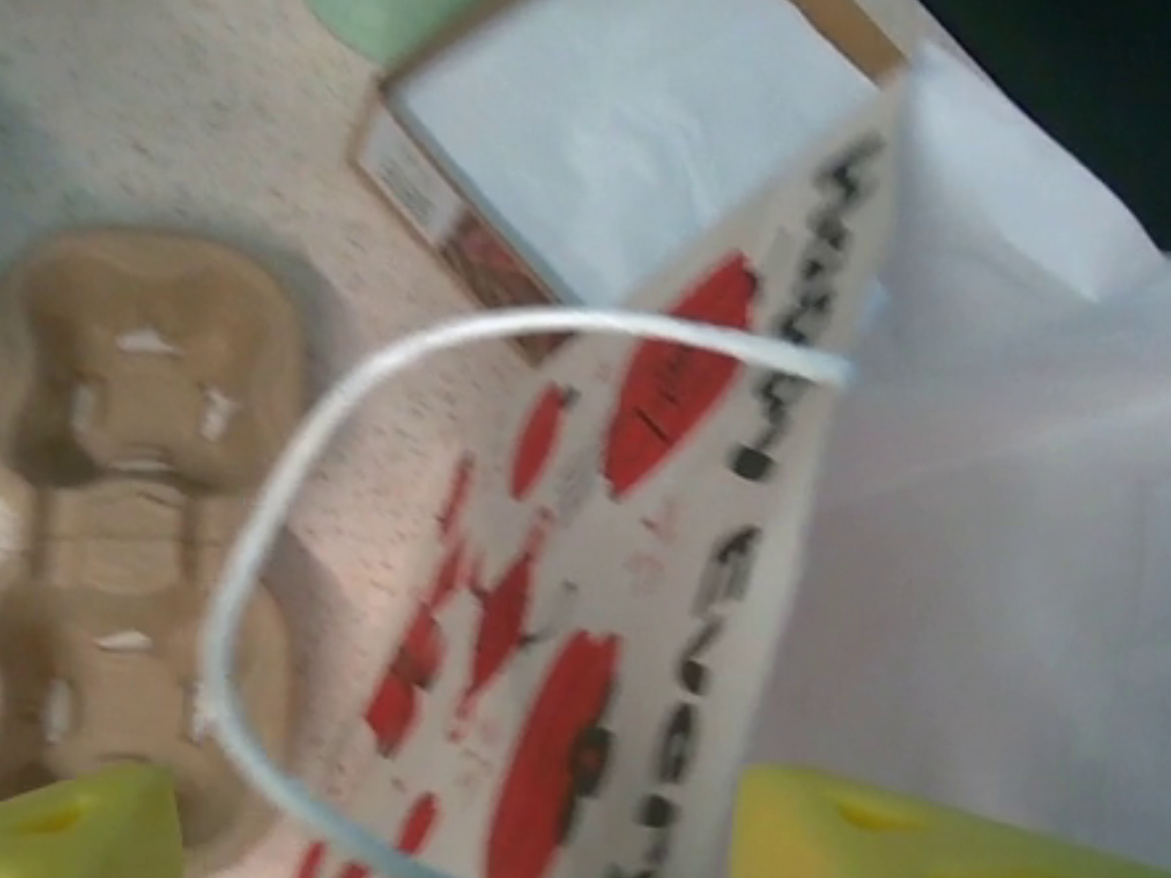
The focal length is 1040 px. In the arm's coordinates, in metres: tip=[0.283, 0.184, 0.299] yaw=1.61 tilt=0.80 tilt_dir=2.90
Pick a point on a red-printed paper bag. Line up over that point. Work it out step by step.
Red-printed paper bag: pixel (622, 580)
Where the gripper would land: (228, 771)
Gap right in the picture ~ 0.061 m
Gap up in the picture ~ 0.038 m
Picture right, in the arm's axes = (cos(yaw), sin(yaw)) = (cos(1.61), sin(1.61)) = (-0.039, 0.999)
Picture up, in the arm's axes = (-sin(yaw), cos(yaw)) = (-0.999, -0.039)
Move = gap right * picture right + gap up * picture up = 0.061 * (-0.039, 0.999) + 0.038 * (-0.999, -0.039) = (-0.040, 0.059) m
Goal = tip + move = (0.283, 0.184) + (-0.040, 0.059) = (0.243, 0.243) m
Length of the move = sqrt((-0.040)**2 + 0.059**2) = 0.071 m
Lined up to begin with (within 0.02 m)? 0.071 >= 0.02, so no
